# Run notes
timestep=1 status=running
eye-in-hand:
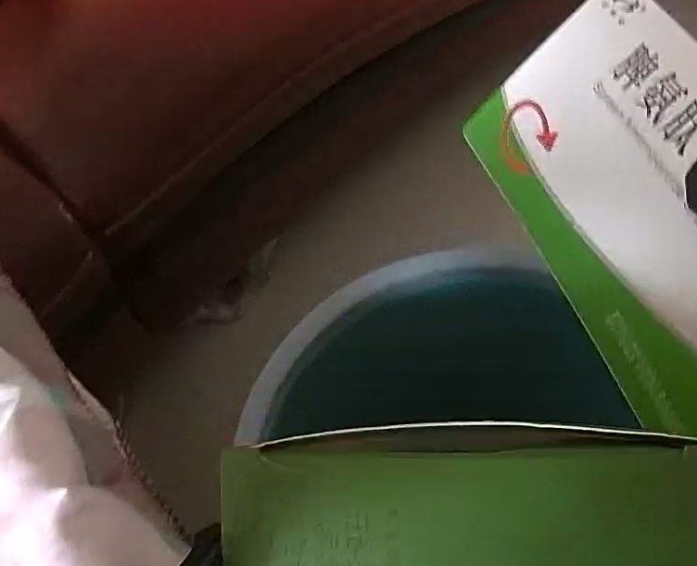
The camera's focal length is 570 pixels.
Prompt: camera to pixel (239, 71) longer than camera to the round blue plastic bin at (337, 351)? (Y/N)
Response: Y

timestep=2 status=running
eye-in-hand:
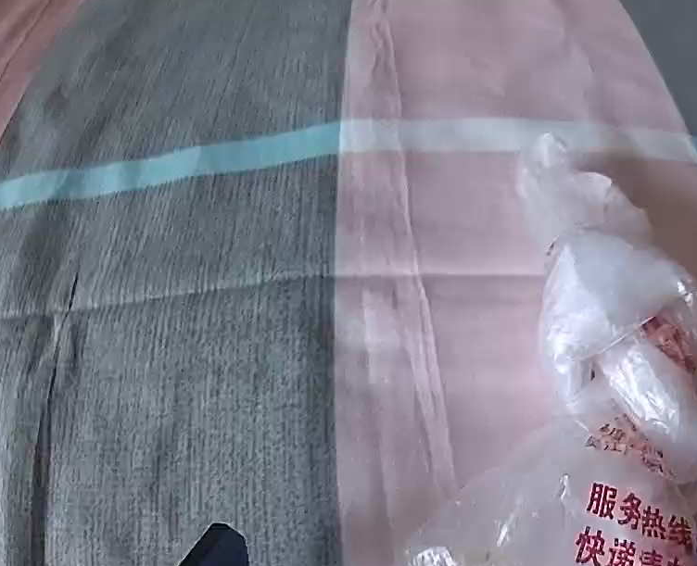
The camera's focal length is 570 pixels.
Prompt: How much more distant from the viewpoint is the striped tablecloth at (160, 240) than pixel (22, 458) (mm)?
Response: approx. 35 mm

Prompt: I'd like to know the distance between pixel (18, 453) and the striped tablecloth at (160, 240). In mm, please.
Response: approx. 80 mm

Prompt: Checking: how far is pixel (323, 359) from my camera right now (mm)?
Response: approx. 150 mm

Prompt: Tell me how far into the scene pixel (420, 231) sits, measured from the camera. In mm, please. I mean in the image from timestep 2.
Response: approx. 170 mm

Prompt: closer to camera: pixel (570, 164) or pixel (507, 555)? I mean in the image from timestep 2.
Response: pixel (507, 555)

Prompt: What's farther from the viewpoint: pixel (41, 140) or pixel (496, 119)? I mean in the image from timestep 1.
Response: pixel (41, 140)

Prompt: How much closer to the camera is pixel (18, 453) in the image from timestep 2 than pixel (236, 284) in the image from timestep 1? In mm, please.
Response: 617 mm

